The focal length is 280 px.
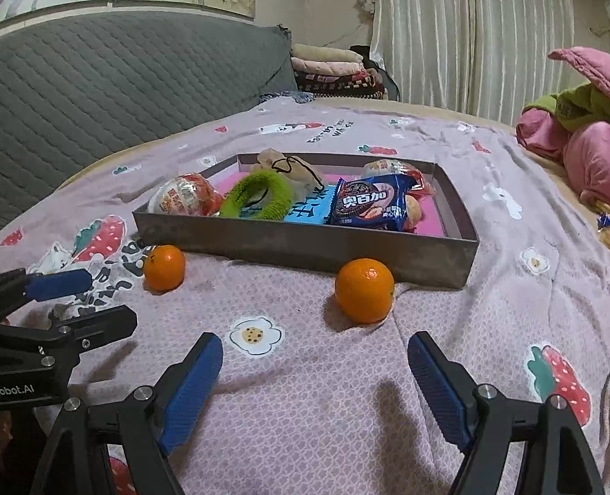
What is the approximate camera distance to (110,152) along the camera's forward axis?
653 mm

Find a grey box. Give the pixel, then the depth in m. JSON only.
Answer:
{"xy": [302, 245], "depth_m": 0.194}

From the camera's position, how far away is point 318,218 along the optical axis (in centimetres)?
26.0

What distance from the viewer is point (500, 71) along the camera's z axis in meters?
1.728

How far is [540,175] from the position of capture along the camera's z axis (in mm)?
378

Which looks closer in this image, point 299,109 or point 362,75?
point 299,109

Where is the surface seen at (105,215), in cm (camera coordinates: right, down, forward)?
(-27.6, -4.7, 30.7)

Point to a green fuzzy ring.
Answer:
(256,198)

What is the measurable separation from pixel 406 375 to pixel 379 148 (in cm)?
48.5

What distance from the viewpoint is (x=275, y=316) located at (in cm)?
17.0

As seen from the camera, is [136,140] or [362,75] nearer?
[136,140]

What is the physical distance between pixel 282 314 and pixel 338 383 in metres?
0.059

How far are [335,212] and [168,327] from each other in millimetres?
146

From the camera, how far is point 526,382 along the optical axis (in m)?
0.094

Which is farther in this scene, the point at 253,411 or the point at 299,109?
the point at 299,109

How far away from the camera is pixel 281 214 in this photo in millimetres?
224

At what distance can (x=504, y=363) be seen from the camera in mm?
112

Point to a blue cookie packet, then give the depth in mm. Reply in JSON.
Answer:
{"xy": [371, 204], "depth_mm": 199}

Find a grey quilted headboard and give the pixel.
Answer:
(95, 80)

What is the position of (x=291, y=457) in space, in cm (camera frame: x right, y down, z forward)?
(-0.7, 9.0, 9.3)

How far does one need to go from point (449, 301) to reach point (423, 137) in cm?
56.4
